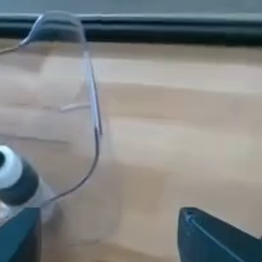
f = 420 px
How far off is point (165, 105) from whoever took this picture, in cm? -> 40.8 centimeters.
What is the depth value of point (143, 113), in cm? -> 40.7 centimeters.
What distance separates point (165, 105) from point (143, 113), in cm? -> 2.2 centimeters.
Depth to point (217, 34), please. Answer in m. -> 0.430 meters.
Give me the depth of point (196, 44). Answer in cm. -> 44.1 centimeters.
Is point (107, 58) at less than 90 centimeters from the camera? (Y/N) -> Y.
